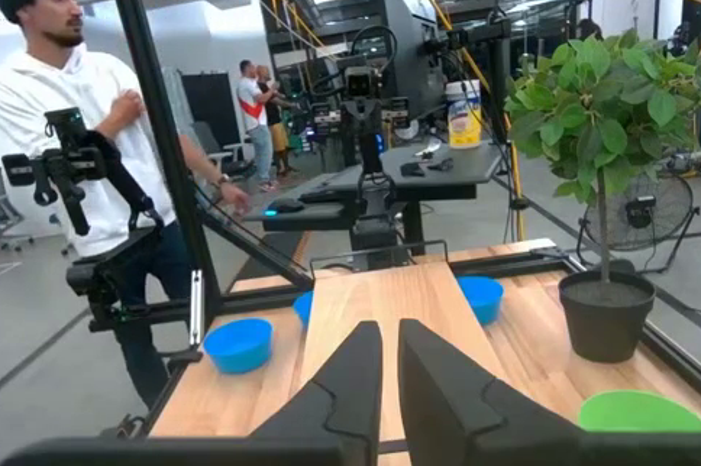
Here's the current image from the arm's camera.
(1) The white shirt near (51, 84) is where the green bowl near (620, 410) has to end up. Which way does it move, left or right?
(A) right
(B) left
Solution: B
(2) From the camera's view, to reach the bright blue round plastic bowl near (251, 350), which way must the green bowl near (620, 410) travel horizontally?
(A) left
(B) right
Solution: A
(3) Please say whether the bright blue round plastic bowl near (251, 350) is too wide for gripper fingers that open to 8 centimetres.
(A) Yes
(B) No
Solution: A
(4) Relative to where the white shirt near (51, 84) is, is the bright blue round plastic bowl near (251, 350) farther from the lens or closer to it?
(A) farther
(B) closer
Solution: B
